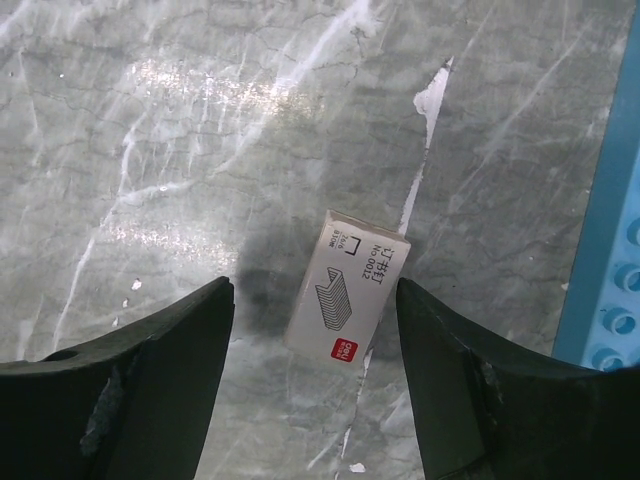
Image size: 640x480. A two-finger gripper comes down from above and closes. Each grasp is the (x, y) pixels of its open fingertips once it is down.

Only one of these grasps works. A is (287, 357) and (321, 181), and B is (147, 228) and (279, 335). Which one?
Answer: A

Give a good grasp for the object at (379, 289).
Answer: [[277, 262], [406, 308]]

